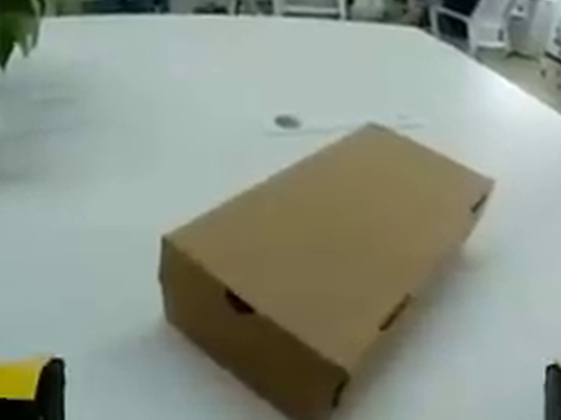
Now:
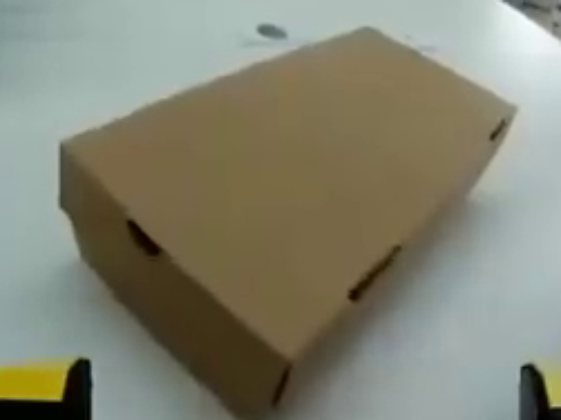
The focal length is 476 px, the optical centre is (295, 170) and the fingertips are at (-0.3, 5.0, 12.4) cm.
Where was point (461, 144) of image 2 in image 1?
[450, 215]
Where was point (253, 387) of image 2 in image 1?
[314, 400]
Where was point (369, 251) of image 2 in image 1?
[391, 297]
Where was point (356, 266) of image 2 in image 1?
[383, 308]
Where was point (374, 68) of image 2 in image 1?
[383, 161]
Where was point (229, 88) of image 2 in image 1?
[277, 189]
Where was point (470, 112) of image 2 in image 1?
[457, 190]
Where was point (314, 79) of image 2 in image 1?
[338, 177]
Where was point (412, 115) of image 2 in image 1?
[413, 199]
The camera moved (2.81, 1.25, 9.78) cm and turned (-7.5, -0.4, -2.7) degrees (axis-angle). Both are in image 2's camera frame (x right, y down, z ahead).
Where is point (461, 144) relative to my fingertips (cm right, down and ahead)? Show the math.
Match in image 1: (450, 215)
Lens distortion: too large to triangulate
Depth ≈ 29.3 cm
Right of the camera ≈ 10.7 cm
Down from the camera ≈ -1.7 cm
From the fingertips = (right, down, depth) - fingertips = (10.7, -1.7, 29.3) - (-0.3, 5.0, 12.4) = (11.0, -6.7, 16.9) cm
Between the fingers? no
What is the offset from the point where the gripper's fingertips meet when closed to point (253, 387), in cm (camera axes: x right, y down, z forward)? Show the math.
Match in image 1: (314, 400)
Lens distortion: too large to triangulate
Depth ≈ 19.1 cm
Right of the camera ≈ -1.8 cm
Down from the camera ≈ 9.5 cm
From the fingertips = (right, down, depth) - fingertips = (-1.8, 9.5, 19.1) - (-0.3, 5.0, 12.4) = (-1.5, 4.5, 6.7) cm
Between the fingers? no
